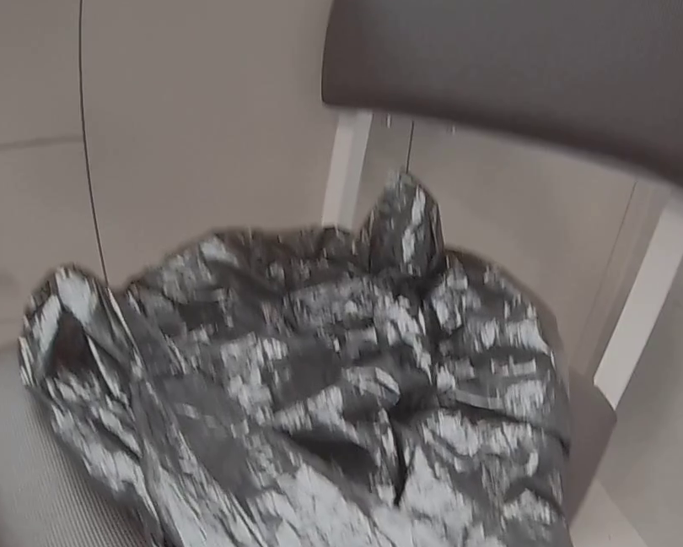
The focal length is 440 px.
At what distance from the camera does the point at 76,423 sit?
0.602 ft

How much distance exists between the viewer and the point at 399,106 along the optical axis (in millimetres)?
386

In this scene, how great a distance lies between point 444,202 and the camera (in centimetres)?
56.9

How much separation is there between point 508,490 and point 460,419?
0.040 meters

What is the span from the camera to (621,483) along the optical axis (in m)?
0.642

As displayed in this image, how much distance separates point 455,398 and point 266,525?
0.110 m

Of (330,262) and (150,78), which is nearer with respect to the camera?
(330,262)

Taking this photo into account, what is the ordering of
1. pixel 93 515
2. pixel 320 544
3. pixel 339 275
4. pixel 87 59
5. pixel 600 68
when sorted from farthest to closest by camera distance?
pixel 87 59, pixel 339 275, pixel 600 68, pixel 93 515, pixel 320 544

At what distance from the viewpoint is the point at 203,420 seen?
6.42 inches

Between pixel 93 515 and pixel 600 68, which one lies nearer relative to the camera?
pixel 93 515

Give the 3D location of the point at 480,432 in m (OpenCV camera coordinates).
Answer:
(0.058, 0.067, 0.170)

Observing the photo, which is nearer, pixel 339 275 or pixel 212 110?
pixel 339 275

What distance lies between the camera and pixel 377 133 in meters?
0.489

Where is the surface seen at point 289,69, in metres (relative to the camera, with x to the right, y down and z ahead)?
(-0.062, -0.224, 0.478)

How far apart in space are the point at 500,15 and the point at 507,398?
280 mm

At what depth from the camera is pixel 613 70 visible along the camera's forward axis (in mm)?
246

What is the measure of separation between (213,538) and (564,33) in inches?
13.66

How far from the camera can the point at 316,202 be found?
548mm

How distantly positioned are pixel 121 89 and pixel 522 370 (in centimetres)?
48.8

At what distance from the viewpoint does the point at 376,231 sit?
35.9 cm

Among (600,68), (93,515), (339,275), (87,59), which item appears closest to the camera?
(93,515)

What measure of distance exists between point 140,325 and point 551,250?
573mm

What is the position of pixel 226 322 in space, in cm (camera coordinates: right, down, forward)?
(-7.9, 3.2, 30.2)
